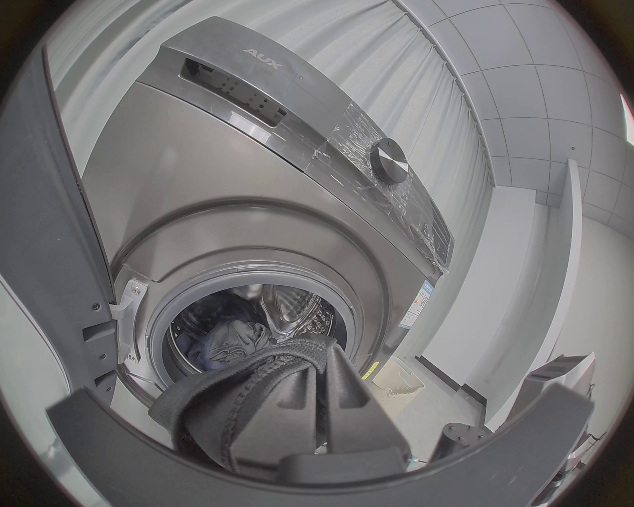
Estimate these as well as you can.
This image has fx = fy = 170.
Q: Please tell me the depth of point x=269, y=161 as seen from the camera. (in cm)
A: 14.8 cm
Q: Pick the nearer of point x=400, y=108 and point x=191, y=293.
A: point x=191, y=293
Q: Based on this photo, what's the distance between point x=191, y=293 and point x=400, y=108 in cm?
A: 137.6 cm
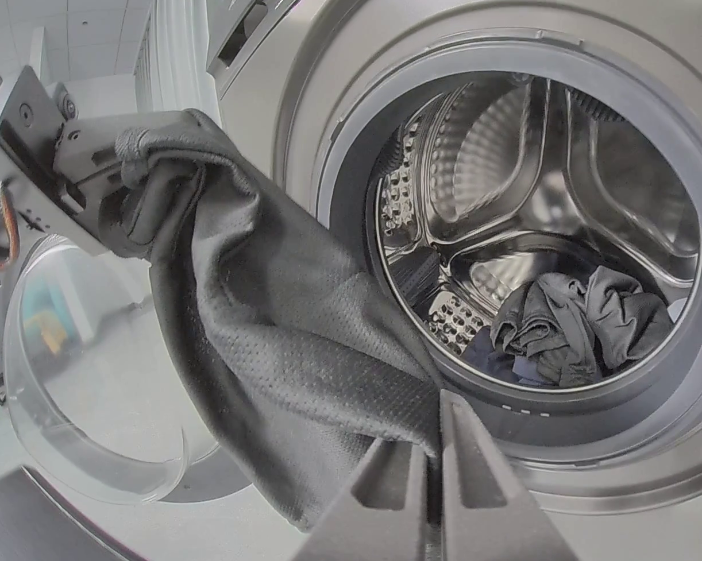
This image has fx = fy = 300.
Q: Please tell me the depth of point x=678, y=410 as seen from the camera. (in cm)
A: 10.4 cm
Q: Pick the nearer of point x=354, y=30 and point x=586, y=244.
A: point x=354, y=30
Q: Based on this photo, what's the distance between point x=600, y=92 and point x=354, y=30 in cm?
A: 17.0 cm
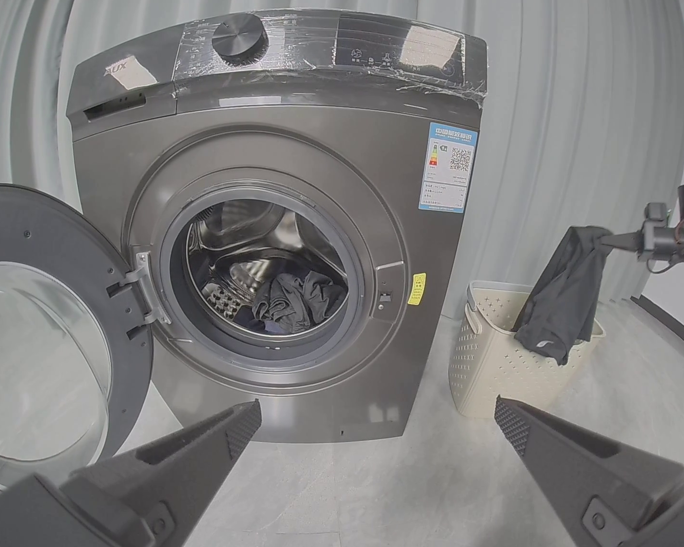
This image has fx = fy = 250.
Q: Please tell me the depth of point x=454, y=466 as seen from the camera. (in cm)
A: 49.9 cm
Q: Pick the nearer of point x=462, y=190 and point x=511, y=149.
A: point x=462, y=190
Q: Based on this photo, what's the distance between point x=462, y=190 and point x=454, y=466 in cm?
A: 66.2 cm
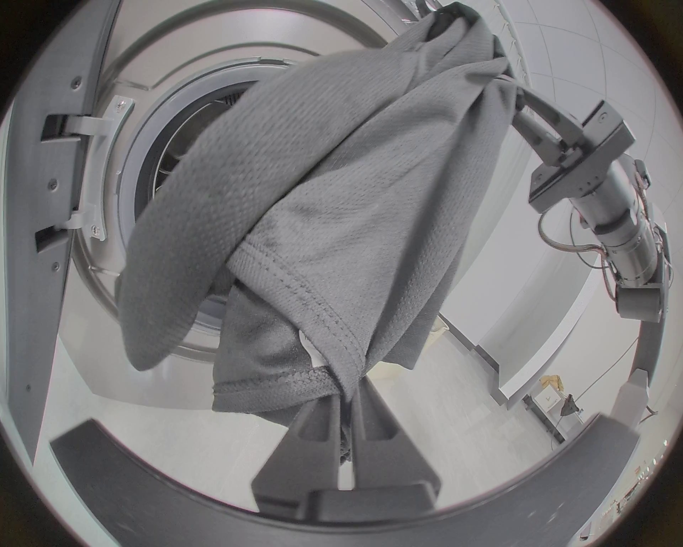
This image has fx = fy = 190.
Q: Please tell me the depth of point x=490, y=296 as seen from the camera. (in cm)
A: 181.5 cm
Q: Pick the nearer of point x=493, y=298 and point x=398, y=377.
A: point x=398, y=377
Q: Based on this photo, what's the distance between point x=490, y=296 and point x=471, y=351 in cm?
A: 73.2 cm
